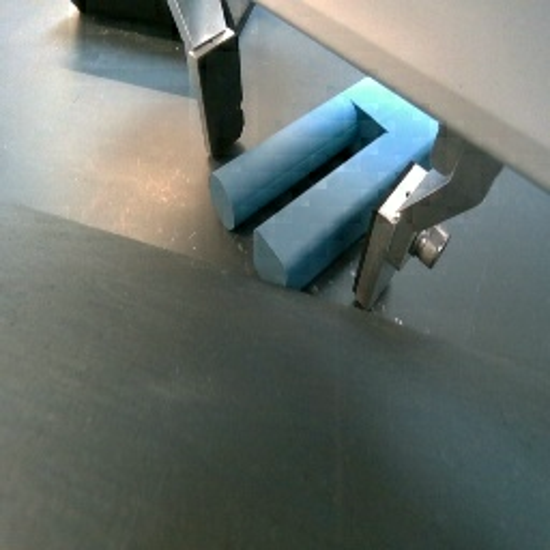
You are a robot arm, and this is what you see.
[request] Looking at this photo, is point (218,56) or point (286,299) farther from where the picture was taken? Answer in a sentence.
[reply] Between point (218,56) and point (286,299), the one lying at greater depth is point (218,56).
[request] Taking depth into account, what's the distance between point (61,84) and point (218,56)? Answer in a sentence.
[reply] The distance of point (61,84) from point (218,56) is about 11.4cm.
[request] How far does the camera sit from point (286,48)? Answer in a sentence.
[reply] The distance between the lens and point (286,48) is 22.6cm.
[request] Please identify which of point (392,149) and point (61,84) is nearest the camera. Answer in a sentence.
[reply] Checking point (392,149) against point (61,84), the one with less depth is point (392,149).
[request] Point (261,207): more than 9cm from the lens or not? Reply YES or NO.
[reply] YES.
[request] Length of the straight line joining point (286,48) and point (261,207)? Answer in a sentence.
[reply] The Euclidean distance from point (286,48) to point (261,207) measures 12.3cm.
